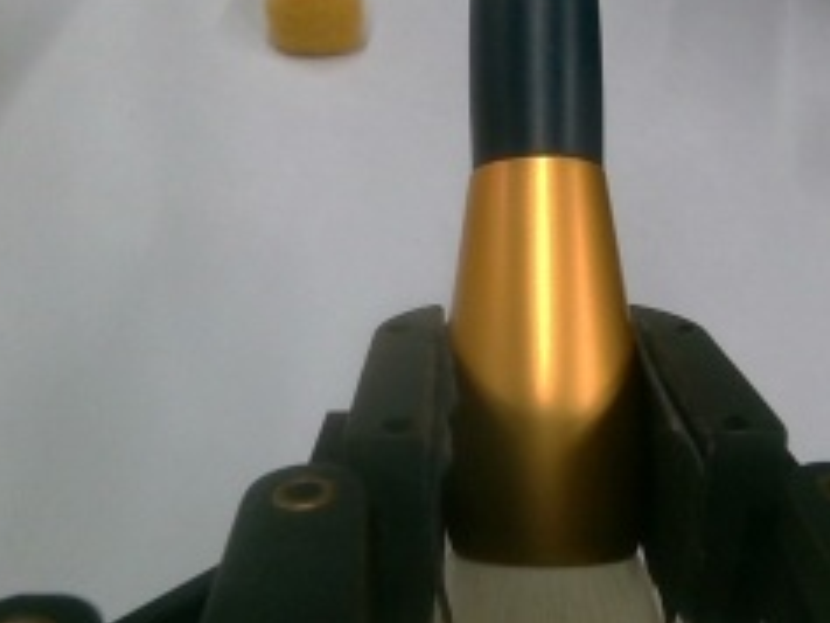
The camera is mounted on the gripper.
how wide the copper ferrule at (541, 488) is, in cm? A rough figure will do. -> 2 cm
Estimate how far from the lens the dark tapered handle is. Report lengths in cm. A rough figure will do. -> 8 cm
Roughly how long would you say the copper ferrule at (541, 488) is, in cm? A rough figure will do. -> 4 cm
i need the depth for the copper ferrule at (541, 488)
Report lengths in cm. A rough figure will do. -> 8 cm
